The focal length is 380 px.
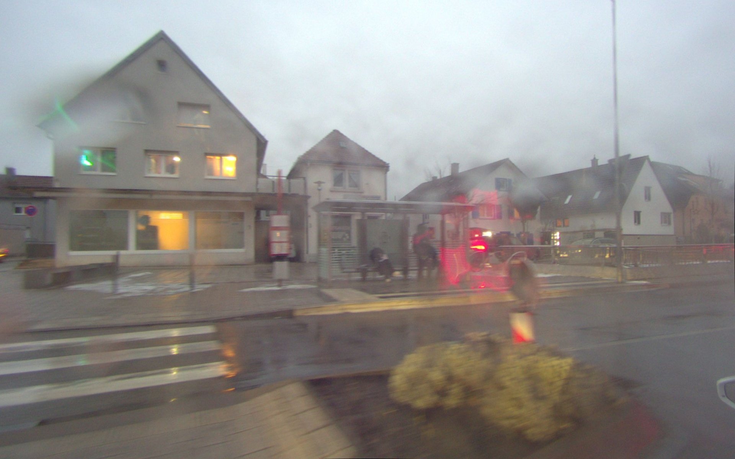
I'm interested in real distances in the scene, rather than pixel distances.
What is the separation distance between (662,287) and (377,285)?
828cm

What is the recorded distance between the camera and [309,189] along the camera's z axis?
79.5 ft

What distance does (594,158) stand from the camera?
42733mm

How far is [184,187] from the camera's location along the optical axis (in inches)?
838

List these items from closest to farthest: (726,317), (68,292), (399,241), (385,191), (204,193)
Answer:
(726,317)
(68,292)
(399,241)
(204,193)
(385,191)

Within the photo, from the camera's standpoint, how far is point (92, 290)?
9.18 m

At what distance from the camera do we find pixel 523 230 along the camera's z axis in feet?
107

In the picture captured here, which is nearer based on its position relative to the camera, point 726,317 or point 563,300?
point 726,317

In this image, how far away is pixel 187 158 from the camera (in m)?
21.4

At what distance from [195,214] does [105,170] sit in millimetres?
4979

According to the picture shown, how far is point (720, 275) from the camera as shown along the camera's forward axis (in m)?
12.6

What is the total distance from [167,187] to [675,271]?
23.5 meters

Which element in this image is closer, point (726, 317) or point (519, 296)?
point (726, 317)

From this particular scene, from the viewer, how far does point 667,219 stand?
131ft

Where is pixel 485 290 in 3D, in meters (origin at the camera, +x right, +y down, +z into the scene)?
(2.74, 1.33, 8.90)

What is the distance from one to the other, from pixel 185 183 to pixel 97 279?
10430 mm

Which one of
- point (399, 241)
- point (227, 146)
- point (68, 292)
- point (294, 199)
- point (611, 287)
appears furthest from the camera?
point (294, 199)

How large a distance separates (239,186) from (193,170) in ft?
8.54

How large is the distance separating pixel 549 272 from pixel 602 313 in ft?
21.6

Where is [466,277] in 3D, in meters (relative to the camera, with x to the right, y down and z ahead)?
(3.02, 1.37, 11.87)

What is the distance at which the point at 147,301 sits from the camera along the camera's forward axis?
26.2ft

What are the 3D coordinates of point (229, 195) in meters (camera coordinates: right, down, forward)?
(-7.84, -1.98, 20.92)

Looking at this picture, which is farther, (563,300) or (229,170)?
(229,170)
